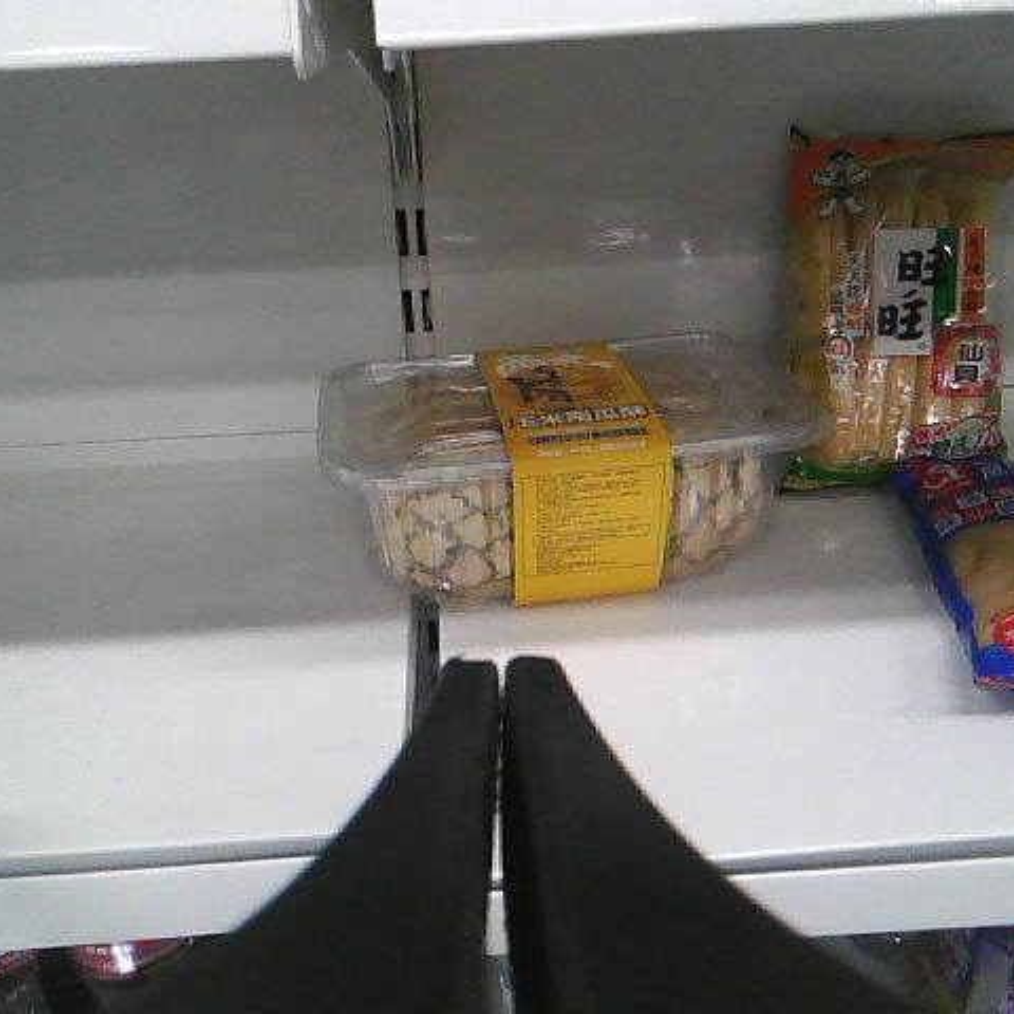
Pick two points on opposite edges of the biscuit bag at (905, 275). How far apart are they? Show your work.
Physical span ≈ 17.9 cm
Opposite edges: (904, 460), (906, 141)
Apparent span = sqrt((906 - 904)^2 + (460 - 141)^2) = 319 px
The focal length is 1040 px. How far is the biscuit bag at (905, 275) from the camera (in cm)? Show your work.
Distance from the camera = focal length * physical span / apparent span = 1040 * 17.9 / 319 = 58.4 cm
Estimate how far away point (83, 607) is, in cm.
54.0
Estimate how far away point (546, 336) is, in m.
0.667
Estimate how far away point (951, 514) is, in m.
0.525
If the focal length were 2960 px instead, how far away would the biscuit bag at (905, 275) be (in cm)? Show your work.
Distance from the camera = focal length * physical span / apparent span = 2960 * 17.9 / 319 = 166.1 cm
